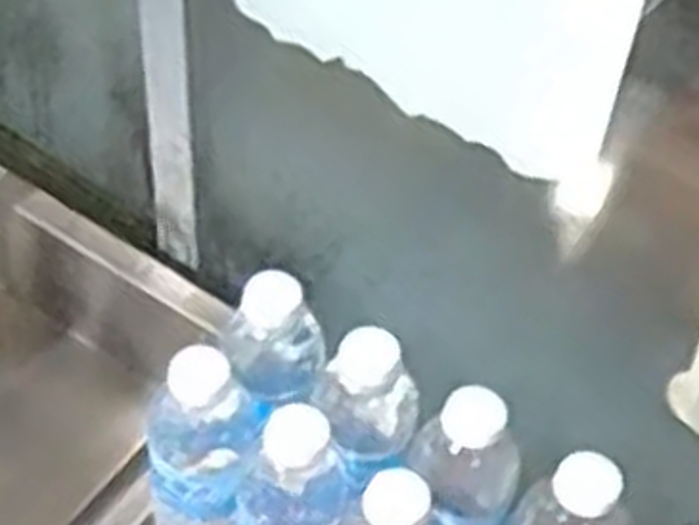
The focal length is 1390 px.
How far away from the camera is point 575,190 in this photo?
0.681m

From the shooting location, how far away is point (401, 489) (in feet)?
2.164

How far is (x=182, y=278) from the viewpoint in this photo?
0.834 m

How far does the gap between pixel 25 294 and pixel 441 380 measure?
0.336 metres

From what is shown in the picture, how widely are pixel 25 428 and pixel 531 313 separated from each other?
1.168ft

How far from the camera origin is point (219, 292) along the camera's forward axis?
837mm

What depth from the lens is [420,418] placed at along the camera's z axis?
74.0cm

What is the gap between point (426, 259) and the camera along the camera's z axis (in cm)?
73.0

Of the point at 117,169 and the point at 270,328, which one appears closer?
the point at 270,328

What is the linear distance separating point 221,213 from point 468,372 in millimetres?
170

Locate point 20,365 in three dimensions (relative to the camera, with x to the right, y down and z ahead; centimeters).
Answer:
(-22.0, 6.8, 91.8)

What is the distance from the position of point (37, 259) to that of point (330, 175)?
0.930 ft

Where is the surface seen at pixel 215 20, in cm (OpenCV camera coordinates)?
(-6.7, -12.2, 69.8)

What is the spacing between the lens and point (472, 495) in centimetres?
71.6

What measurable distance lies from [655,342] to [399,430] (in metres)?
0.139

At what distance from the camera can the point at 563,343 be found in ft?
2.320

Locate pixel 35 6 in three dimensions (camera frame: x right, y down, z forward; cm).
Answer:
(-19.7, -16.0, 86.5)

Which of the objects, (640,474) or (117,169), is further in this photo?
(117,169)

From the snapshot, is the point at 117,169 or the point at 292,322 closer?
the point at 292,322

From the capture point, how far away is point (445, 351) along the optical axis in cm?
73.9

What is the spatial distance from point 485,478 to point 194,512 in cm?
15.7
